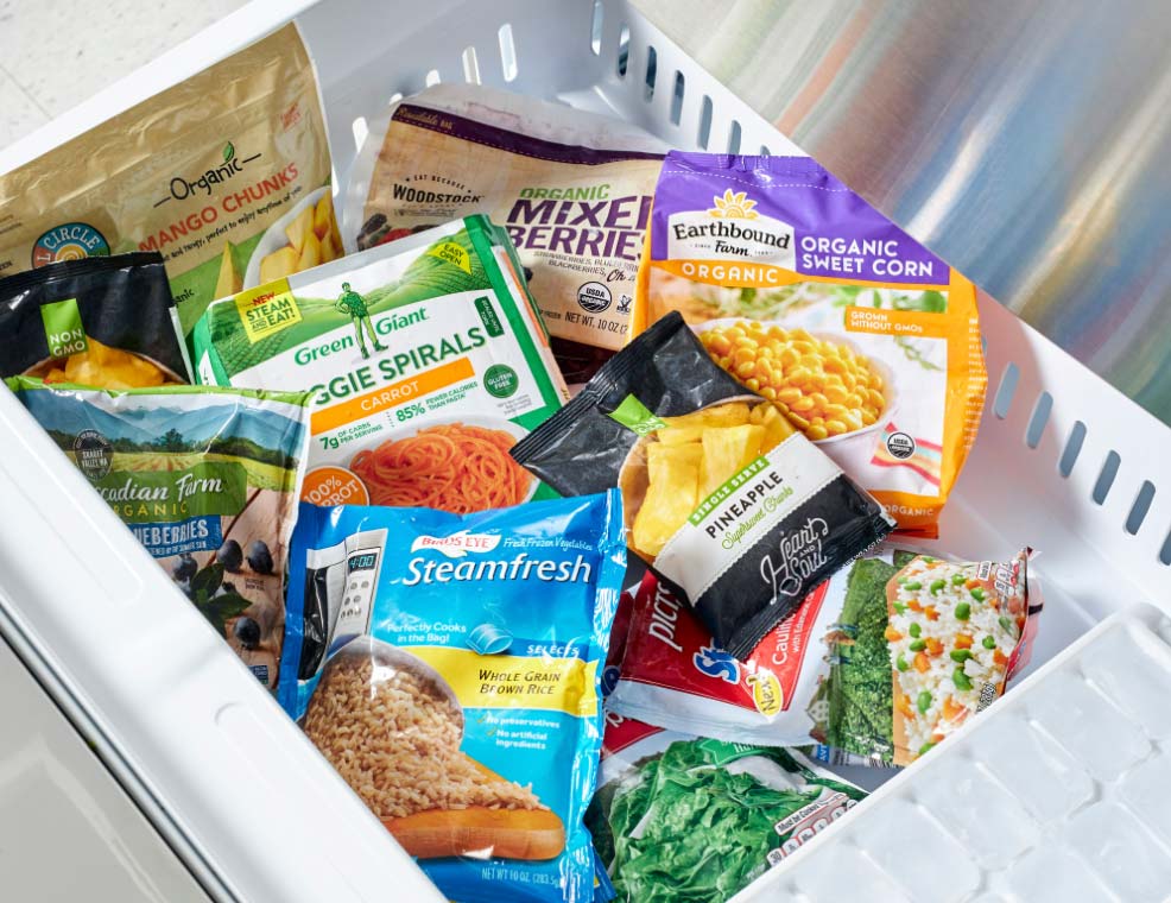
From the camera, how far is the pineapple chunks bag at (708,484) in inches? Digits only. 34.8
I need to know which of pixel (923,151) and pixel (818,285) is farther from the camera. pixel (818,285)
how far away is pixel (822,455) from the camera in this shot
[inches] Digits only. 35.3
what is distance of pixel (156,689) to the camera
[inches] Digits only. 24.4
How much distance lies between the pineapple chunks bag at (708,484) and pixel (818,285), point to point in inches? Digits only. 5.0
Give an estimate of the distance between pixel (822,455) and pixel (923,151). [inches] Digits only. 16.5
